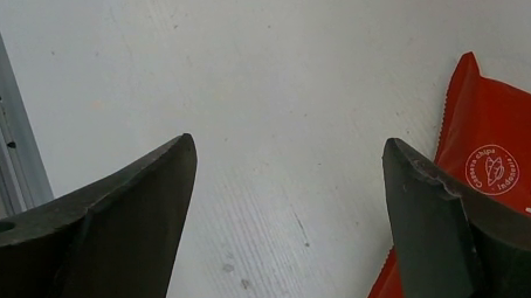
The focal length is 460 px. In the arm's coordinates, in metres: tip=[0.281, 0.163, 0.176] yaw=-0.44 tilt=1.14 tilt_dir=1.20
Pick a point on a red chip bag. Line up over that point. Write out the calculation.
Red chip bag: pixel (511, 144)
Spot straight below the gripper: (329, 181)
Gap right in the image ~ 0.097 m
Gap up in the image ~ 0.014 m
Image right, in the arm's axes = (cos(yaw), sin(yaw)) = (cos(-0.44), sin(-0.44)) = (0.905, -0.426)
Image up, in the arm's axes = (-sin(yaw), cos(yaw)) = (0.426, 0.905)
Move = gap right * image right + gap up * image up = 0.097 * (0.905, -0.426) + 0.014 * (0.426, 0.905) = (0.094, -0.029) m
Target = tip + move = (0.281, 0.163) + (0.094, -0.029) = (0.375, 0.134) m
Distance to move = sqrt(0.094**2 + (-0.029)**2) = 0.098 m
Lined up to begin with (within 0.02 m)? 0.098 >= 0.02, so no
